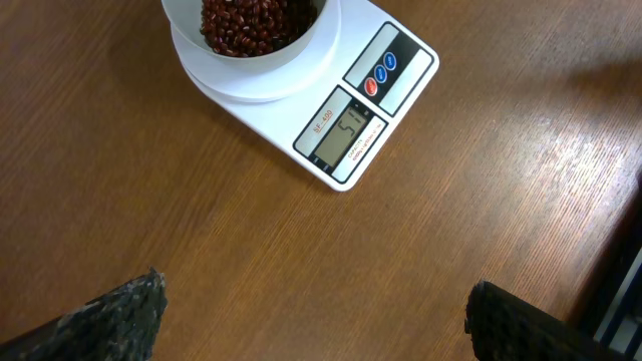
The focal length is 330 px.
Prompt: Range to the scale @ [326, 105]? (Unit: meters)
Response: 0.280 meters.

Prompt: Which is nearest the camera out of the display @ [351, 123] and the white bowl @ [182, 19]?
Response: The white bowl.

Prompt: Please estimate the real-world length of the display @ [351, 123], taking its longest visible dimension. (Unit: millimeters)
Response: 52 millimeters.

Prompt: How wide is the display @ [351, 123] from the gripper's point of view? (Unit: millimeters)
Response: 21 millimeters.

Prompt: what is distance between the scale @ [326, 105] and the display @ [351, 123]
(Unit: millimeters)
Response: 27 millimeters.

